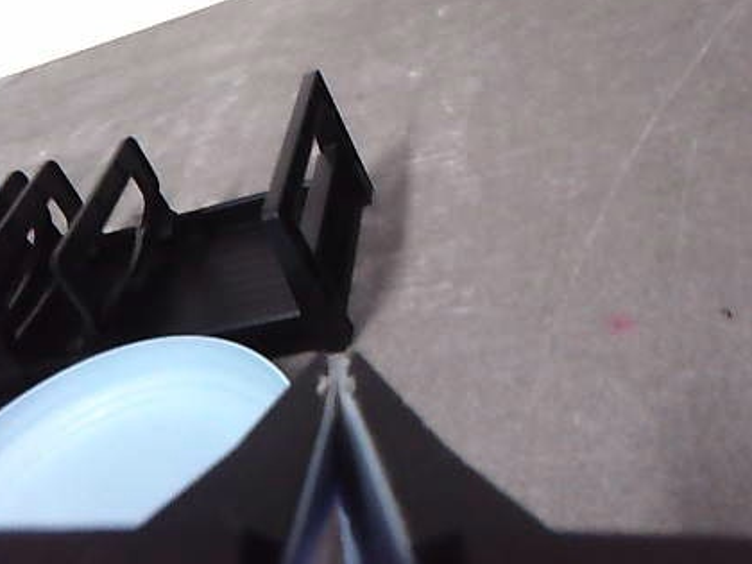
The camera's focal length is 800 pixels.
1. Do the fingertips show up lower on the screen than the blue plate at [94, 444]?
No.
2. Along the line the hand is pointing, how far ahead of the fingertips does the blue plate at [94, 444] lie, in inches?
Close to 6.2 in.
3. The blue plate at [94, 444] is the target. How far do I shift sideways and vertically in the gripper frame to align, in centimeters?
Move the gripper 9.9 cm left and 13.3 cm down.
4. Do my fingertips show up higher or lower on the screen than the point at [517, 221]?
The fingertips are lower in the picture.
